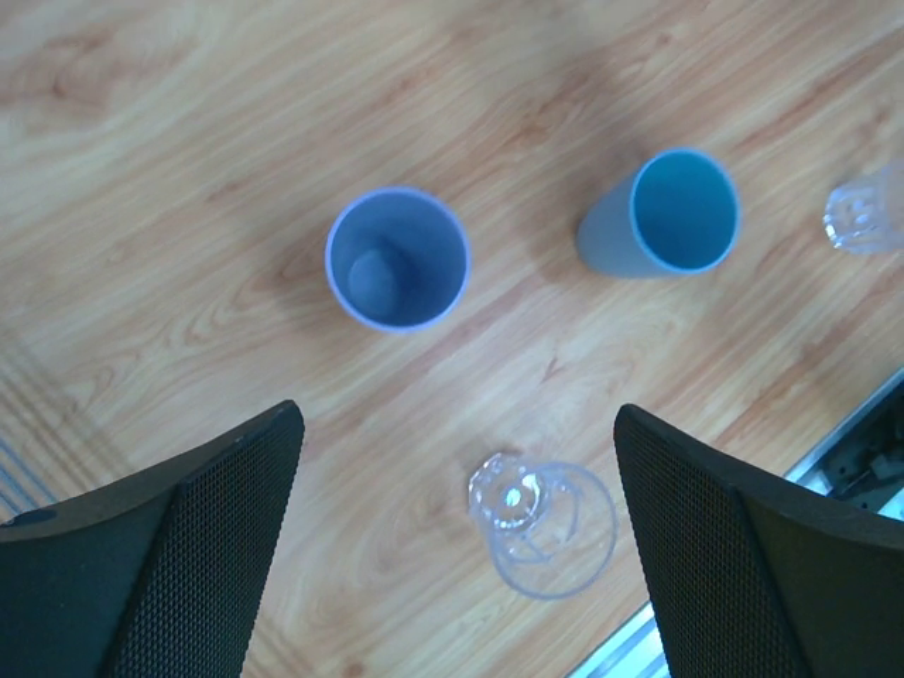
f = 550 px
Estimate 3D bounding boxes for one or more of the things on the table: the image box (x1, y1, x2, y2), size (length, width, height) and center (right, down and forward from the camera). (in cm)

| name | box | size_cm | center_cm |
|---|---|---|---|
| light blue cup | [576, 148, 742, 278] | [7.9, 7.7, 10.5] | [13.5, -7.9, 38.9] |
| light blue cup | [325, 186, 470, 332] | [7.9, 7.2, 10.2] | [-3.8, -4.5, 35.2] |

